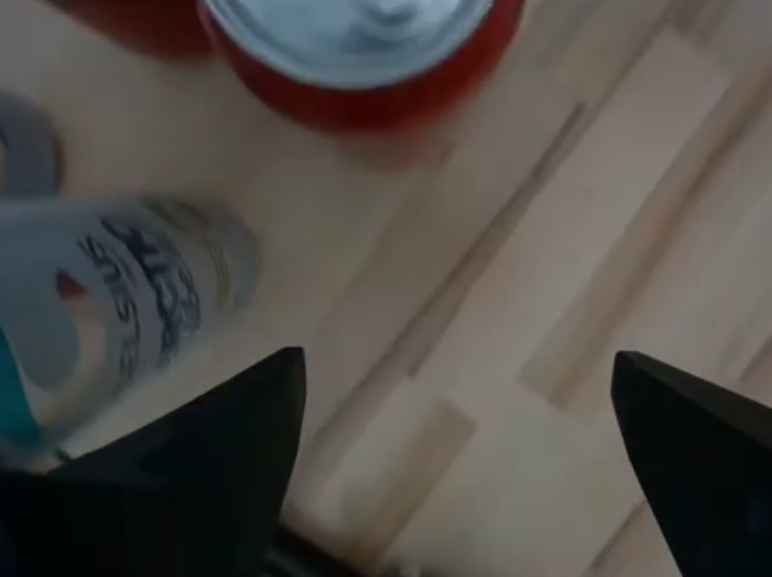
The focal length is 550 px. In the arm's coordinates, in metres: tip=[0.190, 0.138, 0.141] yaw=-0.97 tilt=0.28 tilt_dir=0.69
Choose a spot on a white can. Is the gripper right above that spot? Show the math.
White can: at (68, 297)
Where the gripper would land: (455, 303)
Gap right in the picture ≈ -0.091 m
Gap up in the picture ≈ 0.016 m
Picture right, in the arm's axes = (cos(yaw), sin(yaw)) = (cos(-0.97), sin(-0.97)) = (0.565, -0.825)
Picture up, in the arm's axes = (-sin(yaw), cos(yaw)) = (0.825, 0.565)
Move = gap right × picture right + gap up × picture up = -0.091 × (0.565, -0.825) + 0.016 × (0.825, 0.565) = (-0.038, 0.084) m
New position = tip + move = (0.190, 0.138) + (-0.038, 0.084) = (0.152, 0.222) m
Length of the move = √((-0.038)² + 0.084²) = 0.092 m
Lined up (within 0.02 m)? 0.092 ≥ 0.02, so no
